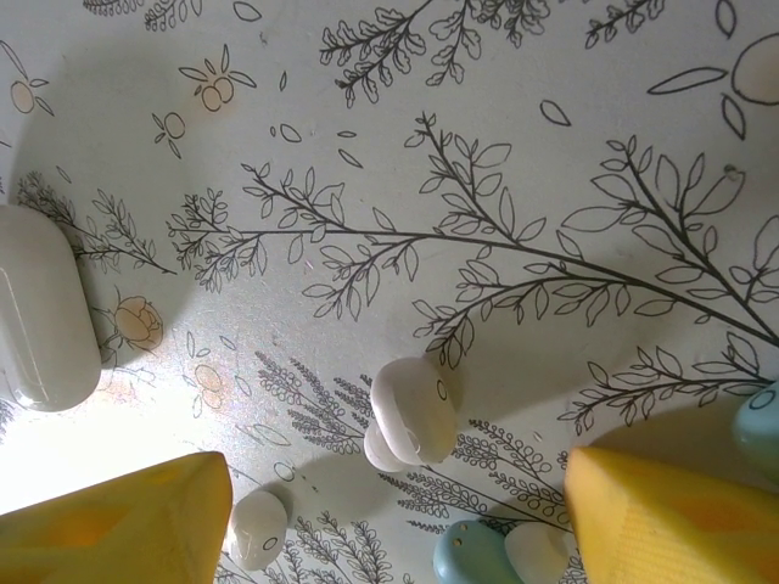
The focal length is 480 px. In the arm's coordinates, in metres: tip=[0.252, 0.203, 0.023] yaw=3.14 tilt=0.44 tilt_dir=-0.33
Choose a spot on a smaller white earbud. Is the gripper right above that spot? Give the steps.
Smaller white earbud: pixel (257, 529)
Where the gripper would land: (400, 470)
Offset right in the picture ≈ -0.041 m
Offset up in the picture ≈ -0.032 m
Picture right, in the arm's axes = (cos(yaw), sin(yaw)) = (cos(3.14), sin(3.14)) = (-1.000, 0.002)
Picture up, in the arm's axes = (-sin(yaw), cos(yaw)) = (-0.002, -1.000)
Move = offset right · picture right + offset up · picture up = -0.041 · (-1.000, 0.002) + (-0.032) · (-0.002, -1.000) = (0.041, 0.032) m
New position = tip + move = (0.252, 0.203) + (0.041, 0.032) = (0.293, 0.235) m
Length of the move = √(0.041² + 0.032²) = 0.052 m
Lined up (within 0.02 m)? 0.052 ≥ 0.02, so no
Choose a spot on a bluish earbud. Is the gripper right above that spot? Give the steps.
Bluish earbud: pixel (469, 554)
Where the gripper would land: (400, 470)
Offset right in the picture ≈ 0.013 m
Offset up in the picture ≈ -0.023 m
Picture right, in the arm's axes = (cos(yaw), sin(yaw)) = (cos(3.14), sin(3.14)) = (-1.000, 0.002)
Picture up, in the arm's axes = (-sin(yaw), cos(yaw)) = (-0.002, -1.000)
Move = offset right · picture right + offset up · picture up = 0.013 · (-1.000, 0.002) + (-0.023) · (-0.002, -1.000) = (-0.013, 0.023) m
New position = tip + move = (0.252, 0.203) + (-0.013, 0.023) = (0.239, 0.226) m
Length of the move = √((-0.013)² + 0.023²) = 0.026 m
Lined up (within 0.02 m)? 0.026 ≥ 0.02, so no
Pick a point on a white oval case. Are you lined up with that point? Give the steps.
White oval case: pixel (43, 310)
Where the gripper would land: (400, 470)
Offset right in the picture ≈ -0.100 m
Offset up in the picture ≈ 0.021 m
Picture right, in the arm's axes = (cos(yaw), sin(yaw)) = (cos(3.14), sin(3.14)) = (-1.000, 0.002)
Picture up, in the arm's axes = (-sin(yaw), cos(yaw)) = (-0.002, -1.000)
Move = offset right · picture right + offset up · picture up = -0.100 · (-1.000, 0.002) + 0.021 · (-0.002, -1.000) = (0.100, -0.021) m
New position = tip + move = (0.252, 0.203) + (0.100, -0.021) = (0.352, 0.182) m
Length of the move = √(0.100² + (-0.021)²) = 0.102 m
Lined up (within 0.02 m)? 0.102 ≥ 0.02, so no
